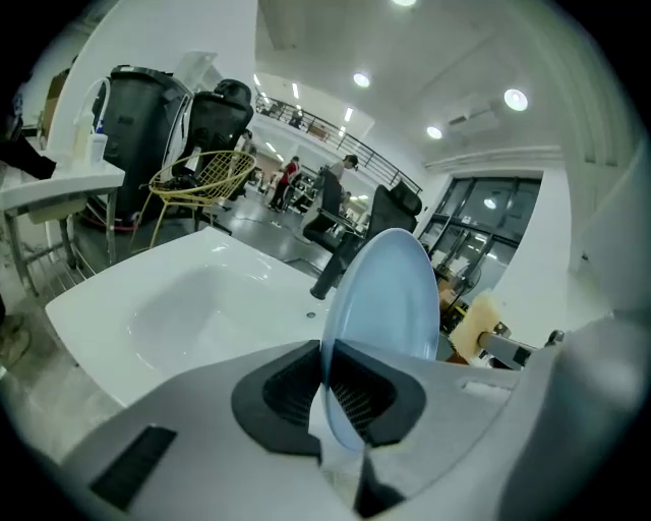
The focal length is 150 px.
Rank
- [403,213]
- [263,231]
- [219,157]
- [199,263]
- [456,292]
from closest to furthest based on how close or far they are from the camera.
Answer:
1. [199,263]
2. [219,157]
3. [403,213]
4. [263,231]
5. [456,292]

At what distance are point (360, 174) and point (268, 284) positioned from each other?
571.4 centimetres

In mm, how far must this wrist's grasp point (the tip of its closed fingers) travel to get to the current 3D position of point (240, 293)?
260

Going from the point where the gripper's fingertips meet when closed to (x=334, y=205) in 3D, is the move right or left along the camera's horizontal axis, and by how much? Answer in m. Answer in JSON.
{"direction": "right", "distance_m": 0.091}

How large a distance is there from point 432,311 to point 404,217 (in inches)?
42.65

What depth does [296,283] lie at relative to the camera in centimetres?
38.2

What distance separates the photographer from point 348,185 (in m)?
4.979

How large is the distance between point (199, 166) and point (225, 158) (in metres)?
0.191

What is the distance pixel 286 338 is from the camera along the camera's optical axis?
33.4 centimetres

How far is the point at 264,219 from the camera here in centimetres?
263.4

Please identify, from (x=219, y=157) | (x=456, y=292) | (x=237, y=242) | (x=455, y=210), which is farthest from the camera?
(x=455, y=210)

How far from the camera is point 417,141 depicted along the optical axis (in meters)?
4.177

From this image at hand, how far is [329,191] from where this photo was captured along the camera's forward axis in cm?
125.3

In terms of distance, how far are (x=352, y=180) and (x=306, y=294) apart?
18.056ft

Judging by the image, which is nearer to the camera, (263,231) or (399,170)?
(263,231)

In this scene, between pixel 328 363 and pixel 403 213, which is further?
pixel 403 213

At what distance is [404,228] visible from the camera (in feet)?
3.583

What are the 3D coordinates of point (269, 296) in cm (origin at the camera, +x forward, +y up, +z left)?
(32.3, -7.6, 12.0)

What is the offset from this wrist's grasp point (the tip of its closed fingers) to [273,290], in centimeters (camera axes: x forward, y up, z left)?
(22.5, -1.0, 12.2)

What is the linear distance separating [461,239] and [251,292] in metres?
4.947

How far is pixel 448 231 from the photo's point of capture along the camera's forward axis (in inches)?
150.27

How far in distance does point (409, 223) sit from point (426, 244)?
13.139 feet

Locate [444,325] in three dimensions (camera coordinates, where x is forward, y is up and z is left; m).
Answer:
(2.491, -1.257, -2.402)

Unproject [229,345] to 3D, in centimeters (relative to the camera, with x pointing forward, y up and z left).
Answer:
(25.9, -16.7, 18.9)

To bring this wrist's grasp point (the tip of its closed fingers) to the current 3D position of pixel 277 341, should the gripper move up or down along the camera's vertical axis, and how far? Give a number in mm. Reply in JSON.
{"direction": "down", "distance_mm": 129}

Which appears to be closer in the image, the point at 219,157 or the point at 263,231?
the point at 219,157

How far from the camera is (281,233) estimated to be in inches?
96.20
